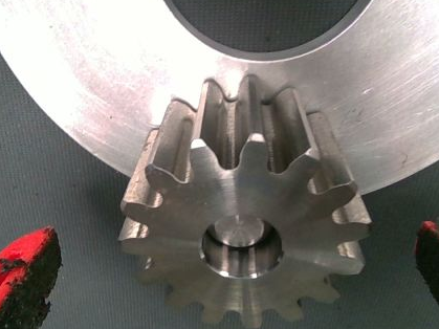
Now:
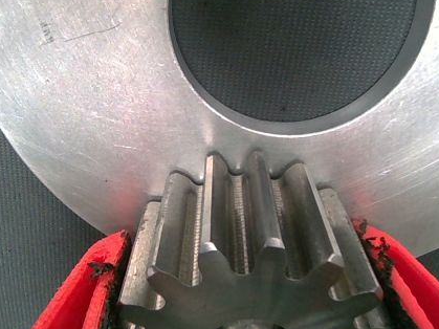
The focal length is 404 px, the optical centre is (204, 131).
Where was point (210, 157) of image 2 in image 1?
[205, 84]
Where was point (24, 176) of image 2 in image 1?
[42, 122]
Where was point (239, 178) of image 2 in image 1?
[233, 104]
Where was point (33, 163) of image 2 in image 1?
[46, 105]
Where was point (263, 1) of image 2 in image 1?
out of view
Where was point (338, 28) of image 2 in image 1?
out of view
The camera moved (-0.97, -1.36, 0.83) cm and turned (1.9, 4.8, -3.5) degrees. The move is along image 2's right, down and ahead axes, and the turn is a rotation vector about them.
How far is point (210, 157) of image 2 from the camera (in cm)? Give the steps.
In image 1: (205, 84)
Lens distortion: small
Without the rotation = (205, 84) rotated by (-1.9, -4.8, 3.5) degrees = (174, 97)
Parallax in y = 97 - 157 = -60 px
Pixels from centre = 97 - 131 = -34 px
Depth = (focal length · move down - pixels from centre · move ahead) / parallax = (404 · (-1.36) - (-34) · 0.83) / (-60) = (-549.44 - (-28.22)) / (-60) = -521.22 / (-60) = 8.7 cm
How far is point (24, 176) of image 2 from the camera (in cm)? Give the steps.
In image 1: (42, 122)
Lens distortion: small
Without the rotation = (42, 122) rotated by (-1.9, -4.8, 3.5) degrees = (2, 124)
Parallax in y = 124 - 176 = -52 px
Pixels from centre = 124 - 131 = -7 px
Depth = (focal length · move down - pixels from centre · move ahead) / parallax = (404 · (-1.36) - (-7) · 0.83) / (-52) = (-549.44 - (-5.81)) / (-52) = -543.63 / (-52) = 10.5 cm
